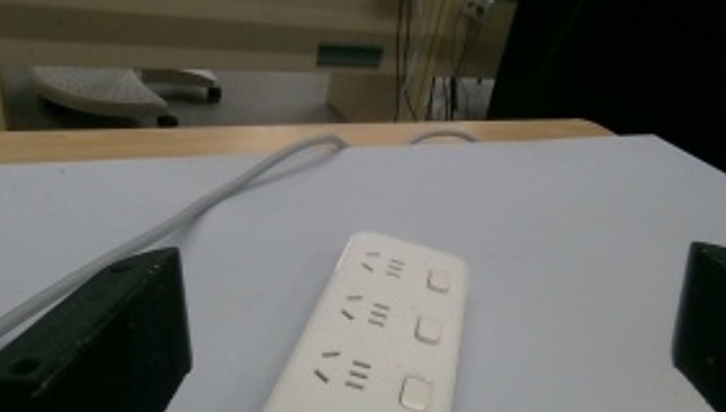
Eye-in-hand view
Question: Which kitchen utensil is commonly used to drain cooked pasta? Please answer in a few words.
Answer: A colander

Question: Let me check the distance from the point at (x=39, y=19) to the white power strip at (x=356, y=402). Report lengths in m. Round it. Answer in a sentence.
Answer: Measured in 3D, the distance from the point at (x=39, y=19) to the white power strip at (x=356, y=402) is 1.4 m.

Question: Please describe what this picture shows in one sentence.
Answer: A white power strip with sockets and switches lies on a pale tabletop between two dark gripper fingers, with a grey cable to the left and part of a wheeled chair base in the background.

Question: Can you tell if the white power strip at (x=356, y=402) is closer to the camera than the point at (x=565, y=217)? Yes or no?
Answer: Yes

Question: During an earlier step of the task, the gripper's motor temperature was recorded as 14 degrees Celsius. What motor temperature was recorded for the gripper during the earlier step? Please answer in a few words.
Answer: 14 degrees Celsius

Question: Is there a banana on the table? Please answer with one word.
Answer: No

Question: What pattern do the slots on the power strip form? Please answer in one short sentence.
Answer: The slots form repeated groups, each with a slanted pair beside a stack of three short parallel lines.

